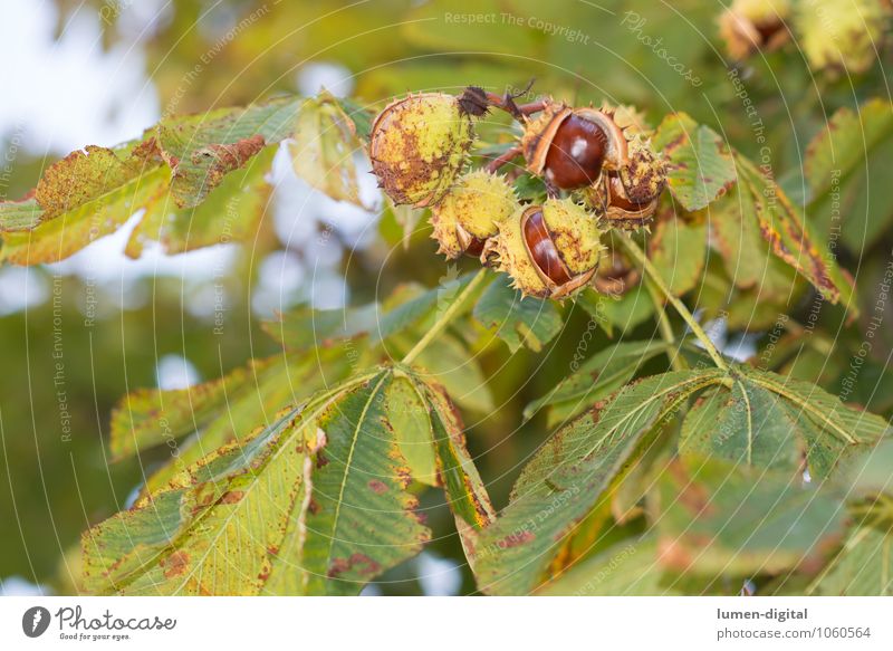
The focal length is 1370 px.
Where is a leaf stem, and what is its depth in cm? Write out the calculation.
Position in the image: (673, 299)
Edge pixels: (621, 232), (727, 370)
Span in pixels = √((727 - 621)² + (370 - 232)²) = 174 px
True span ≈ 8.6 cm
Distance from the camera = focal length · true span / span in pixels = 1370 · 8.6 / 174 = 67.7 cm
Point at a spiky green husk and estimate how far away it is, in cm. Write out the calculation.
Position in the image: (420, 147)
Edge pixels: (396, 202), (442, 94)
Span in pixels = √((442 - 396)² + (202 - 94)²) = 117 px
True span ≈ 5.2 cm
Distance from the camera = focal length · true span / span in pixels = 1370 · 5.2 / 117 = 60.9 cm
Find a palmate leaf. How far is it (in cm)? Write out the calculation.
Position in the image: (294, 501)
Edge pixels: (86, 575), (461, 441)
Span in pixels = √((461 - 86)² + (575 - 441)²) = 398 px
True span ≈ 17.6 cm
Distance from the camera = focal length · true span / span in pixels = 1370 · 17.6 / 398 = 60.6 cm
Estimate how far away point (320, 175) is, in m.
0.766
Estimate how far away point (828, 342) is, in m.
0.843
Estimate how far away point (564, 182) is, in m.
0.616
